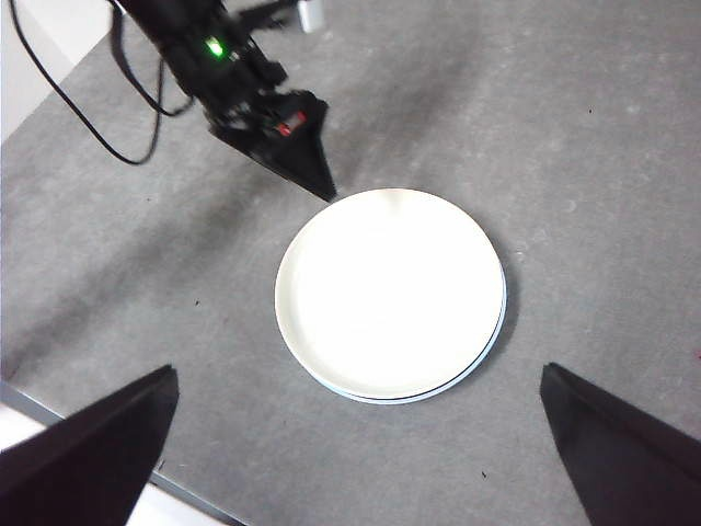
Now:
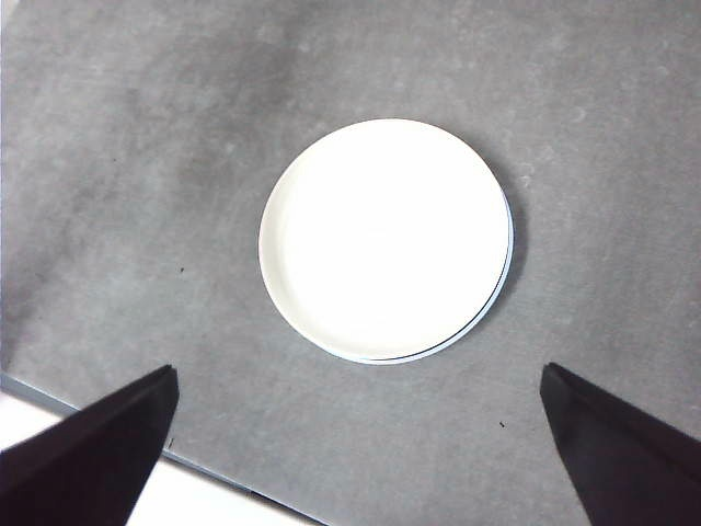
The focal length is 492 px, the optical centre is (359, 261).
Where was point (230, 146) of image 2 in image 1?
[257, 199]
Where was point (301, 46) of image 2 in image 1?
[332, 123]
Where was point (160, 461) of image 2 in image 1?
[147, 483]
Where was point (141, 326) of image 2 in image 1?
[150, 350]
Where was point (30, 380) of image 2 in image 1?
[31, 392]
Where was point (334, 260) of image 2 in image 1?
[341, 306]
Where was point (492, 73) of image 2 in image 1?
[496, 164]
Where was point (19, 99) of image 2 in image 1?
[67, 137]
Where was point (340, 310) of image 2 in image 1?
[341, 353]
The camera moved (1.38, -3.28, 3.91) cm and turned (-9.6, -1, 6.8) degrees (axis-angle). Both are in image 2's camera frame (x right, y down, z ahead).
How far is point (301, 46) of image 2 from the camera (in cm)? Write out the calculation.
Match in image 1: (332, 123)
Lens distortion: small
Without the rotation = (332, 123) rotated by (9.6, 1, -6.8) degrees = (317, 33)
Shift in x = 317 - 301 = 16 px
Pixels from centre = 317 - 359 = -42 px
Depth = (focal length × move right - pixels from centre × move ahead) / shift = (492 × 1.38 - (-42) × 3.91) / 16 = (678.96 - (-164.22)) / 16 = 843.18 / 16 = 52.7 cm
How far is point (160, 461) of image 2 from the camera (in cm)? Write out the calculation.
Match in image 1: (147, 483)
Lens distortion: small
Without the rotation = (147, 483) rotated by (9.6, 1, -6.8) degrees = (191, 410)
Shift in y = 410 - 461 = -51 px
Pixels from centre = 410 - 261 = 149 px
Depth = (focal length × move down - pixels from centre × move ahead) / shift = (492 × (-3.28) - 149 × 3.91) / (-51) = (-1613.76 - 582.59) / (-51) = -2196.35 / (-51) = 43.1 cm
